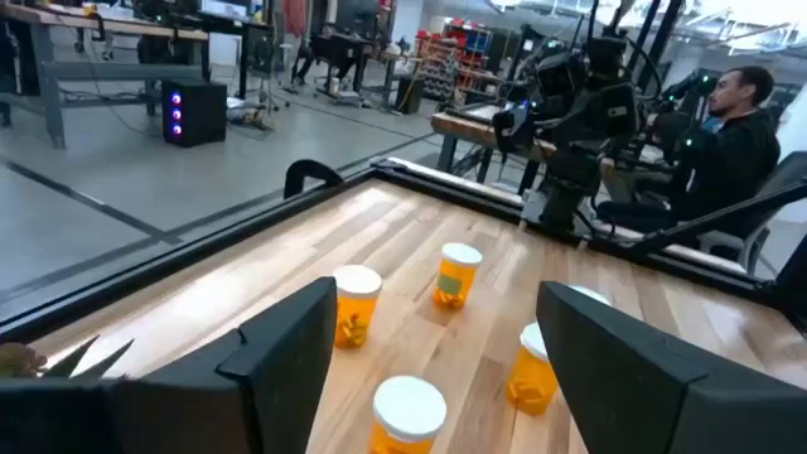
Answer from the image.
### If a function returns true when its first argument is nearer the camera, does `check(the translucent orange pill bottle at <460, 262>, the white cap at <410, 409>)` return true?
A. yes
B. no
B. no

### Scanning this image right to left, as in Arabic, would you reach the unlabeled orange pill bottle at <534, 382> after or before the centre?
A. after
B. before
B. before

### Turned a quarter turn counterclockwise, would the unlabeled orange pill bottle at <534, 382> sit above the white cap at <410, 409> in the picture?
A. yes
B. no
A. yes

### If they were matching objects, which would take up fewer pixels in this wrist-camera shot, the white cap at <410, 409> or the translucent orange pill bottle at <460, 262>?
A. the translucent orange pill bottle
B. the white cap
A. the translucent orange pill bottle

